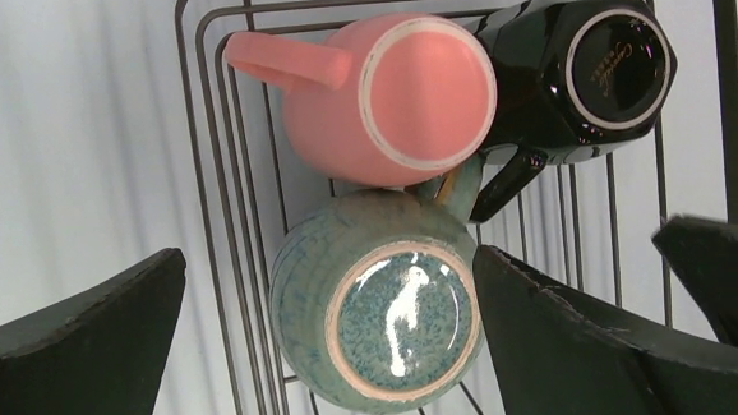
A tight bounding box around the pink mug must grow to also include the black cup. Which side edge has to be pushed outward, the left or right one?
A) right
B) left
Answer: A) right
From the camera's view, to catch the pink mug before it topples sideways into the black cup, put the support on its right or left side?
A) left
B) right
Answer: B) right
